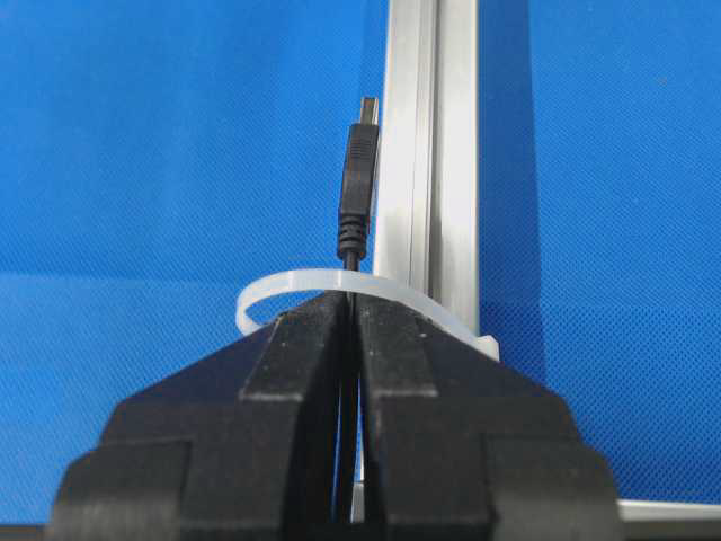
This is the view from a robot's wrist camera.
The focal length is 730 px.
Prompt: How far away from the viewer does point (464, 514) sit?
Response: Point (464, 514) sits about 6.6 cm away.

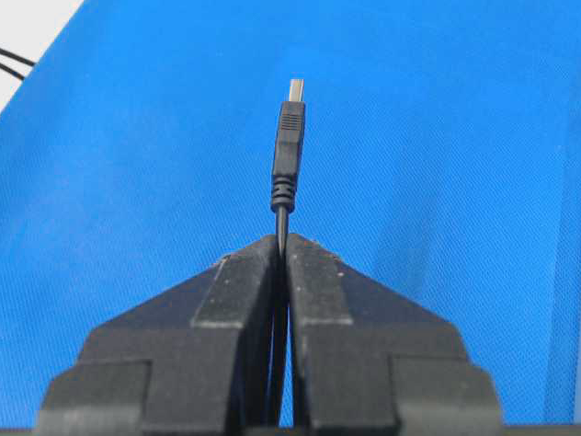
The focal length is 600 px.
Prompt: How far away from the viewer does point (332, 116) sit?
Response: Point (332, 116) sits about 26.6 cm away.

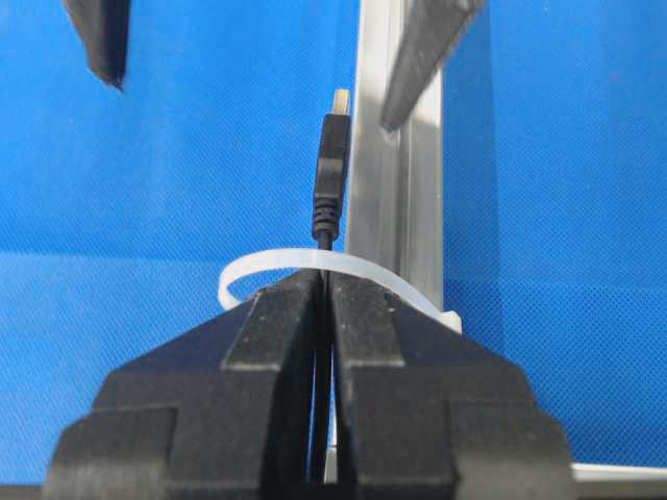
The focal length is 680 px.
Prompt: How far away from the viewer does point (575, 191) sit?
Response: Point (575, 191) sits about 24.1 cm away.

